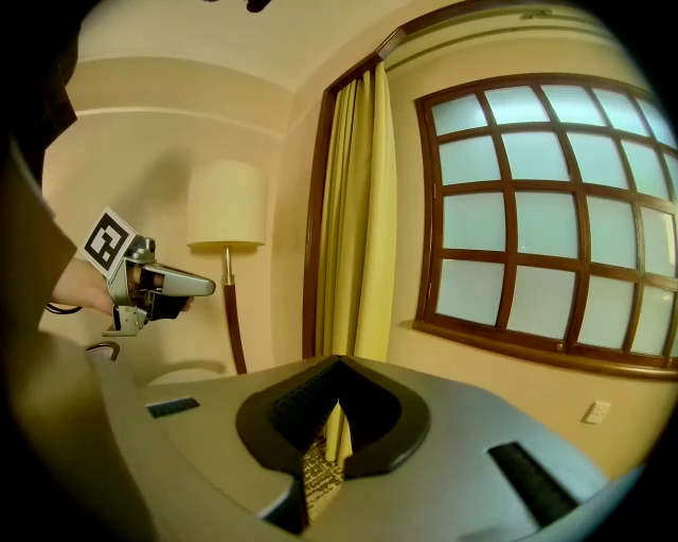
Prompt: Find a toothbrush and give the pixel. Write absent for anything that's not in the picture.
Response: absent

Prompt: Point to a lamp. Write absent for anything that's not in the picture.
Response: (228,206)

Prompt: What's the depth of point (453,309) in this frame? I need it in millimeters. No need to be exact. Digits only.
Response: 544

Prompt: Depth of point (486,268) from the viewer? I need it in millimeters. No need to be exact. Digits only.
Response: 449

